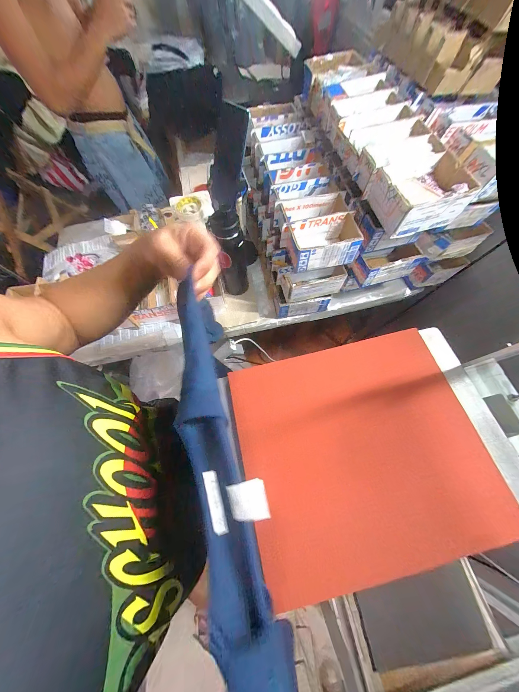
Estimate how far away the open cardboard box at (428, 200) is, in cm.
48.2
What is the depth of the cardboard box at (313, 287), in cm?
59.0
